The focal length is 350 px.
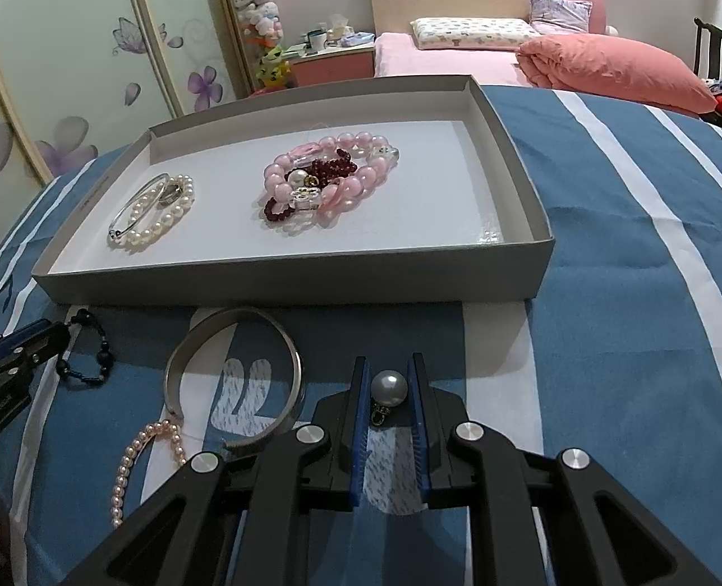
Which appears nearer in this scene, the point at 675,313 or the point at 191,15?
the point at 675,313

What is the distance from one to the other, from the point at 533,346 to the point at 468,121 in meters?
0.19

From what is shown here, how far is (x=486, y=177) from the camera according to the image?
19.4 centimetres

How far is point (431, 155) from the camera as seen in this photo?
0.22 meters

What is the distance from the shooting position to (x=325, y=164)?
20.9 centimetres

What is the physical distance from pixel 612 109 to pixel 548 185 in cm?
20.4

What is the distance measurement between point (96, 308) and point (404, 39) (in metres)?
1.94

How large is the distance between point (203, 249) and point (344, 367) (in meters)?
0.12

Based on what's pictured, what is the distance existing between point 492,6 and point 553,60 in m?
1.08

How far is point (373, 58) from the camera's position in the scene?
152.7 centimetres

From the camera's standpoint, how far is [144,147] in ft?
0.94

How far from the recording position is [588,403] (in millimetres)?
107

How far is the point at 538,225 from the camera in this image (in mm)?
127

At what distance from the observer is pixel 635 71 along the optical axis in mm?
663

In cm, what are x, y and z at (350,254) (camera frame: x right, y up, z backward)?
(-0.4, 1.4, -12.2)

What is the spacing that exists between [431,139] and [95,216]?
29.2cm

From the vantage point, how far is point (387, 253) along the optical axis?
0.12 metres

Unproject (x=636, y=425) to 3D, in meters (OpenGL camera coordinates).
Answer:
(0.105, -0.054, -0.096)

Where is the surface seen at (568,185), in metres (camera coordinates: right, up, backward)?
(0.131, 0.068, -0.184)

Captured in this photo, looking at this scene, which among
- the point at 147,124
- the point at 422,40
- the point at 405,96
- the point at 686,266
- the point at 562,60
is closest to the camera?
the point at 686,266

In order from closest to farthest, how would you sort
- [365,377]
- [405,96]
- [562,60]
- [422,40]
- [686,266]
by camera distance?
1. [365,377]
2. [686,266]
3. [405,96]
4. [562,60]
5. [422,40]

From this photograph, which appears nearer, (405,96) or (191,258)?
(191,258)

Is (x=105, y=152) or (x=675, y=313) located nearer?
(x=675, y=313)
